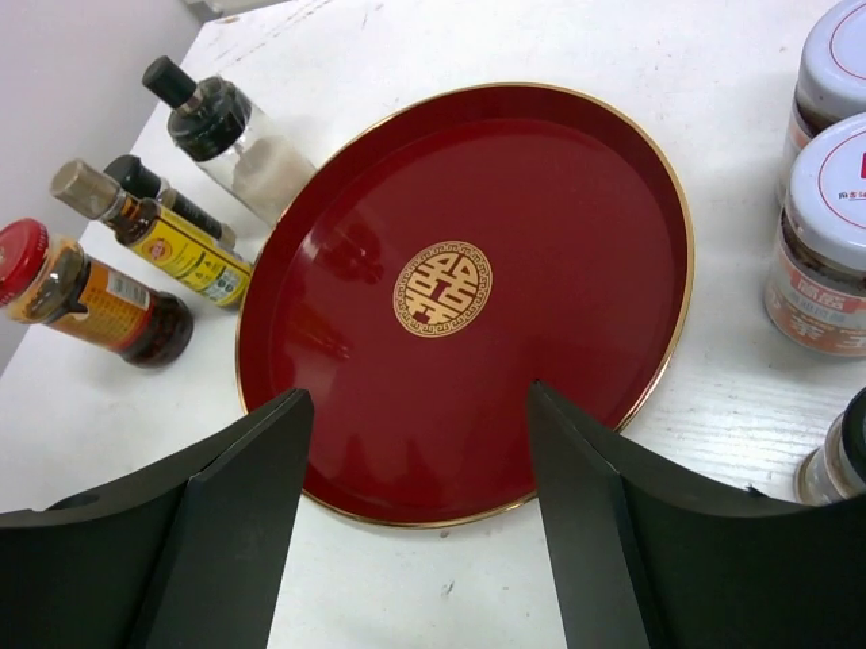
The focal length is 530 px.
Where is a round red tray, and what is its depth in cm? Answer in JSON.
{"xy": [494, 242], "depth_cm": 34.6}
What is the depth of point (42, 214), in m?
0.614
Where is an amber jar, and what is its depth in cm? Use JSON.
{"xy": [56, 287], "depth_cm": 34.4}
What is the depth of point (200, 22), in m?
0.745
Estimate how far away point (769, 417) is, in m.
0.245
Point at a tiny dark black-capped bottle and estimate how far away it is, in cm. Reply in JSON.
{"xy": [127, 169], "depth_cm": 38.3}
